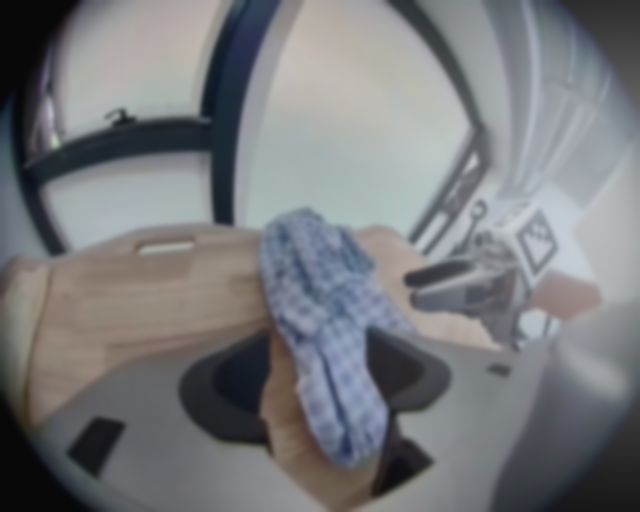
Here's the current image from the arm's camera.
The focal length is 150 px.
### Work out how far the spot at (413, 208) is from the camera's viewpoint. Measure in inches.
47.8 in.

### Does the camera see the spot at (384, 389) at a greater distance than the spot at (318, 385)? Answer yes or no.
no

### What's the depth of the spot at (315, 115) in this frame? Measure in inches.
It's roughly 18.0 in from the lens.

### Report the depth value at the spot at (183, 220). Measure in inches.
Roughly 18.6 in from the viewpoint.

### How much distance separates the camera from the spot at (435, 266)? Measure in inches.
Somewhere near 7.5 in.

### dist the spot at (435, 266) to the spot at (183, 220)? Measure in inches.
About 31.1 in, straight-line.

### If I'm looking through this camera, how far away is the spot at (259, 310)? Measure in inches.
Approximately 7.1 in.

